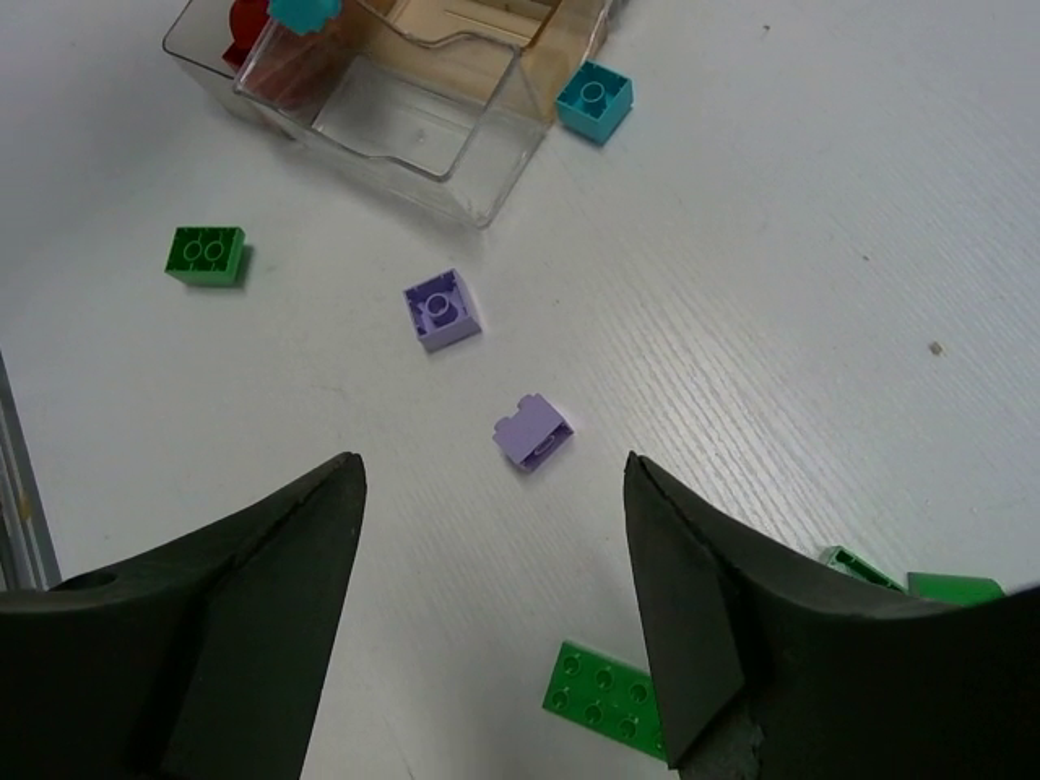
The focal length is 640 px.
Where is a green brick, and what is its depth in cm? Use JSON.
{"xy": [602, 694], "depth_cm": 29.0}
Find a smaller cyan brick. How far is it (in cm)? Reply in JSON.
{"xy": [593, 101], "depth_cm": 35.5}
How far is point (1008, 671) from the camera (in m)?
0.04
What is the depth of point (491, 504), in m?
0.33
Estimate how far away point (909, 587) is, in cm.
27.6
